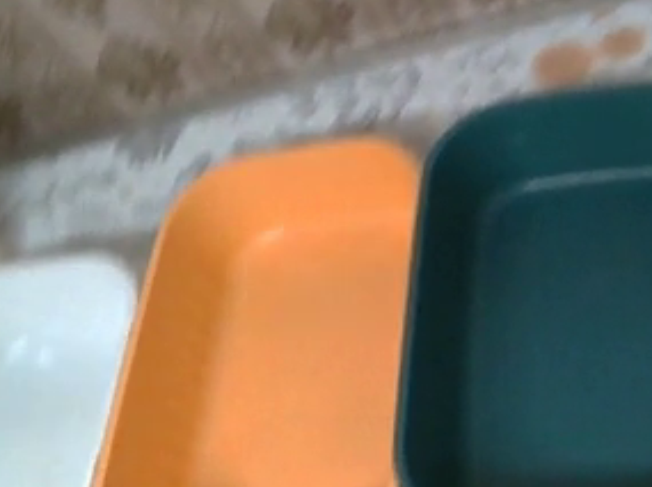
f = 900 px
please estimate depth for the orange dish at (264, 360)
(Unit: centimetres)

I'd say 53.7 cm.

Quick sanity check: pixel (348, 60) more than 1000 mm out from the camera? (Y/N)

N

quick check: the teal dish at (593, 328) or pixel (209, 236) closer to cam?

That would be the teal dish at (593, 328).

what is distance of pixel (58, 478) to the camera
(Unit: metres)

Somewhere near 0.552 m.

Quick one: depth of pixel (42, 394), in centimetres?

The camera is 59.4 cm from pixel (42, 394).

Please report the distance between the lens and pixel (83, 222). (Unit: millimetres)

674 mm.

